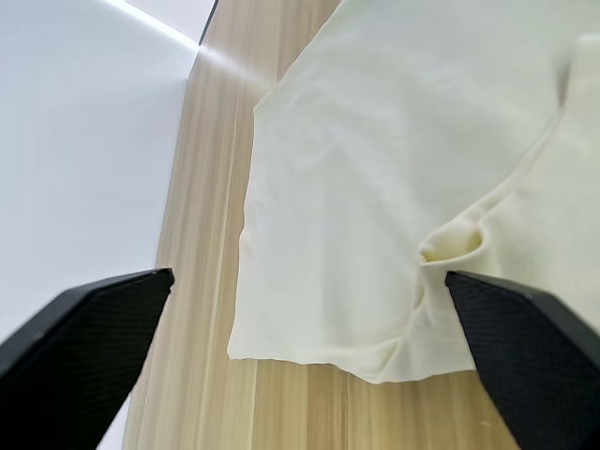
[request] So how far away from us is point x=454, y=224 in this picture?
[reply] 11.1 centimetres
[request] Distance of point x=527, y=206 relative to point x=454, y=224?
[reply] 3.1 centimetres
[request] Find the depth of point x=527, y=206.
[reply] 11.3 centimetres
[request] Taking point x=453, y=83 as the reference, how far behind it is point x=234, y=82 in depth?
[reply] 31.5 centimetres
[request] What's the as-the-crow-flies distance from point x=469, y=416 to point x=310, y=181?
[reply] 18.6 centimetres
